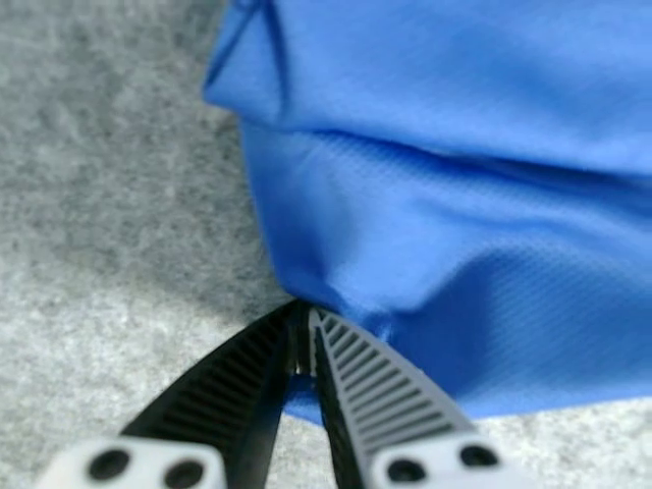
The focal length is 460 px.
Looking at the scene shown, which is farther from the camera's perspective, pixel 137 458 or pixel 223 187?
pixel 223 187

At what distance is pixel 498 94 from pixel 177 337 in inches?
3.69

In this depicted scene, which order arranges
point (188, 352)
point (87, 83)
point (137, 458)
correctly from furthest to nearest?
point (188, 352) → point (87, 83) → point (137, 458)

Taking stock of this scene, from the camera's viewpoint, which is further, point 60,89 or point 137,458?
point 60,89

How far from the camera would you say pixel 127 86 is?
0.092m

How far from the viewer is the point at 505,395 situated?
11.1 cm

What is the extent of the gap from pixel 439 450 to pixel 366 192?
0.170ft

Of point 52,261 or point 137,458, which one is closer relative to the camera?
point 137,458

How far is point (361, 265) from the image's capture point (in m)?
0.109

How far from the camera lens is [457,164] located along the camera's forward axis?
0.322 feet

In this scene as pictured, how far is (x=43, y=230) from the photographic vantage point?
0.107 metres

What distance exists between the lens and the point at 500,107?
0.088 metres

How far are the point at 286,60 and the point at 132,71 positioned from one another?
0.102 ft

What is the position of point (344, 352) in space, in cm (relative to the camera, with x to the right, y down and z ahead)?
(0.6, 2.5, 10.1)

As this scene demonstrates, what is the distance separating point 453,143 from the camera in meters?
0.091

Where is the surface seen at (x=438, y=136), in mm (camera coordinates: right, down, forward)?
(23, -20, 90)

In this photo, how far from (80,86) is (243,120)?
0.033 m

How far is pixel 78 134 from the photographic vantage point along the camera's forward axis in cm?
9.7

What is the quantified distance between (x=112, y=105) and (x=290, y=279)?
0.053m

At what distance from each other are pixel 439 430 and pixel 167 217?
0.071m

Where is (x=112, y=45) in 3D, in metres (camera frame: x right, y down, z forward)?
(-0.040, -0.038, 0.089)

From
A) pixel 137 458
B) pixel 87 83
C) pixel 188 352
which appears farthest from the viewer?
pixel 188 352

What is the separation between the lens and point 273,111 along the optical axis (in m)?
0.089
